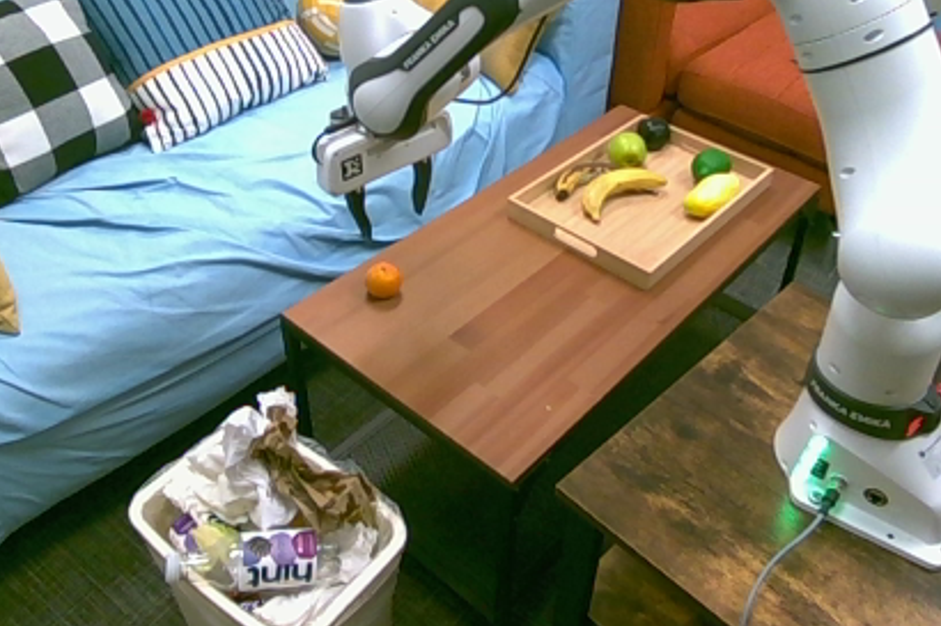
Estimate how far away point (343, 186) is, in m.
1.186
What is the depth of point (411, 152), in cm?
123.3
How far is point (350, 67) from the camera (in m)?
1.116
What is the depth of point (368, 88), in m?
1.002
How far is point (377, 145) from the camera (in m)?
1.194
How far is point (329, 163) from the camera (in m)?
1.156
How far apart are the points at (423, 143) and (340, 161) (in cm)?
12.9
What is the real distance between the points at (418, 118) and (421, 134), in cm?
22.2
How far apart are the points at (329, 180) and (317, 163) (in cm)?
2.8
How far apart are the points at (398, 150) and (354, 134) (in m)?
0.072
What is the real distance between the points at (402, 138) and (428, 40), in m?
0.134
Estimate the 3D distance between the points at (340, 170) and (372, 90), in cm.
19.9
